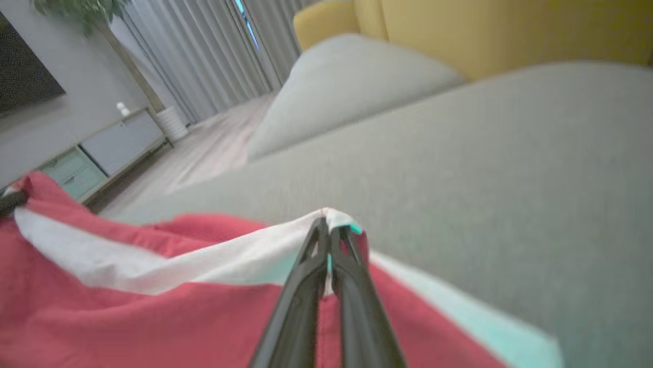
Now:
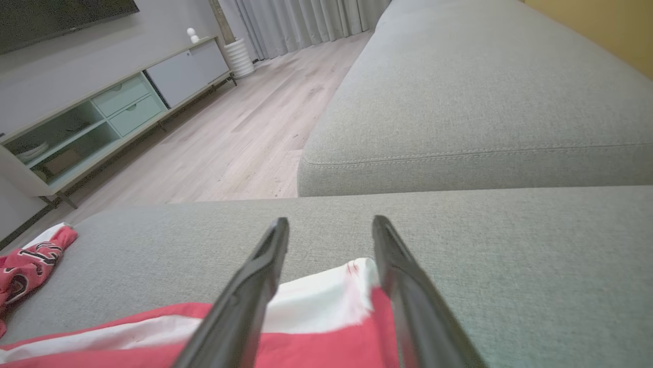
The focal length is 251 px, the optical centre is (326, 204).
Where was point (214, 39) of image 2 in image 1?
[145, 109]
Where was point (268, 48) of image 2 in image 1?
[198, 111]
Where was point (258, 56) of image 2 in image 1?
[190, 121]
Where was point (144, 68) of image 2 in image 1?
[78, 142]
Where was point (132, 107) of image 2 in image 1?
[71, 180]
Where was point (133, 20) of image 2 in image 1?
[59, 102]
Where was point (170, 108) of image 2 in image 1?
[109, 177]
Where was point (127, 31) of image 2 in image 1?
[55, 113]
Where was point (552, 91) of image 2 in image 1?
[386, 80]
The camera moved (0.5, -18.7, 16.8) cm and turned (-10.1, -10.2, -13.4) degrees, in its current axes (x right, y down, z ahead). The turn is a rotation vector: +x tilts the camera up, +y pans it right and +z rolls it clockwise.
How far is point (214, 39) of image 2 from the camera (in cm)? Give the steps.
In image 1: (145, 109)
Lens distortion: small
With the camera's turn undone = (145, 109) rotated by (10.1, 10.2, 13.4) degrees = (223, 32)
Disparity in x = 223 - 214 = 9 px, too small to triangulate
Estimated depth ≈ 248.1 cm
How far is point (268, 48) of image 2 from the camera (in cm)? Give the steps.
In image 1: (198, 111)
Lens distortion: small
With the camera's turn undone = (198, 111) rotated by (10.1, 10.2, 13.4) degrees = (271, 41)
Disparity in y = 41 - 48 = -7 px, too small to triangulate
Estimated depth ≈ 349.0 cm
